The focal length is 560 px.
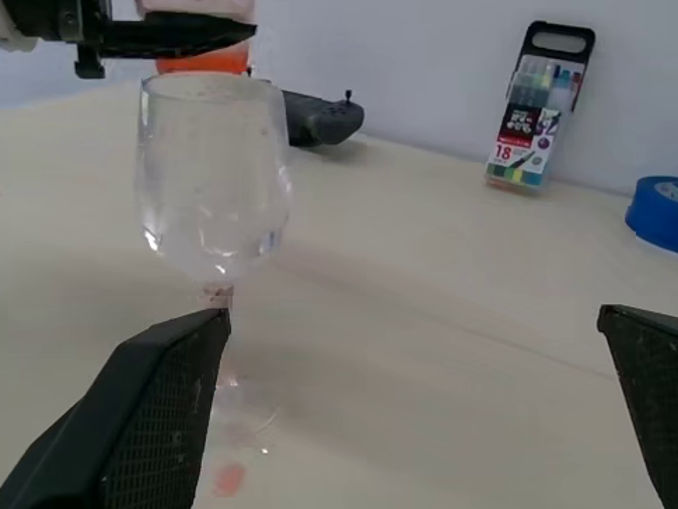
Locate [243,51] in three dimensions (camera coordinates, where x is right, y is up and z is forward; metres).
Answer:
(-0.052, 0.111, 0.308)

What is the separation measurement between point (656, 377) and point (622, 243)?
530 millimetres

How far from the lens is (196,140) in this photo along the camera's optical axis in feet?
0.778

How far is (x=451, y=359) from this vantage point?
0.359 m

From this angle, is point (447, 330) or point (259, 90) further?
point (447, 330)

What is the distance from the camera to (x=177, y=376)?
0.079 meters

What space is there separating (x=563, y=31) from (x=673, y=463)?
67.0cm

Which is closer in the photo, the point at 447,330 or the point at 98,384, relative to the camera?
the point at 98,384

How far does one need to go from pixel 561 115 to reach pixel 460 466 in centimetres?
47.7

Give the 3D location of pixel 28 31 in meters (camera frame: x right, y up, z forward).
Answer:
(-0.149, 0.107, 0.274)

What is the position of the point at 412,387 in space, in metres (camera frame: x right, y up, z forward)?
(0.045, -0.081, 0.332)

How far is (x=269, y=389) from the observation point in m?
0.321

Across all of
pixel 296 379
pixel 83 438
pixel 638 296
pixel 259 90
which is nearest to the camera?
pixel 83 438

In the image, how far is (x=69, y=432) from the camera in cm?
6.4

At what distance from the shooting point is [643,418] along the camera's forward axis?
8.7 cm

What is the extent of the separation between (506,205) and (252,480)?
0.451 metres

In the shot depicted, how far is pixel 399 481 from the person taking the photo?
26.9 cm

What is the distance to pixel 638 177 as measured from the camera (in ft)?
2.161

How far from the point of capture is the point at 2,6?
0.264m

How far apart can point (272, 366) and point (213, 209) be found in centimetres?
12.5

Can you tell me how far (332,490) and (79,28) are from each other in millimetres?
252

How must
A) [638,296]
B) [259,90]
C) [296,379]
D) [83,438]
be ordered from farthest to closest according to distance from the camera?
[638,296], [296,379], [259,90], [83,438]

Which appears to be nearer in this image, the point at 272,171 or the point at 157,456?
the point at 157,456
